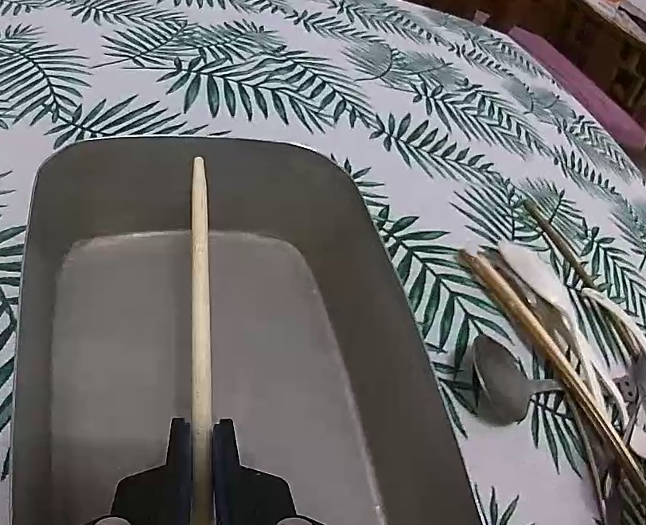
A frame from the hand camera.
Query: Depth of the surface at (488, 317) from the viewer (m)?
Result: 0.255
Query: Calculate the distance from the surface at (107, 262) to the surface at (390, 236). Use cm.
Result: 14.9
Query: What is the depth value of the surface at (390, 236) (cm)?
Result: 26.8
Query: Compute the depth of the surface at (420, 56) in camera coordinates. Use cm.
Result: 49.1
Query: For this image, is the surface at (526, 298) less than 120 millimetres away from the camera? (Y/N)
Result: N
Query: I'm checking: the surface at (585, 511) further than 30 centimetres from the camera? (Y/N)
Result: N
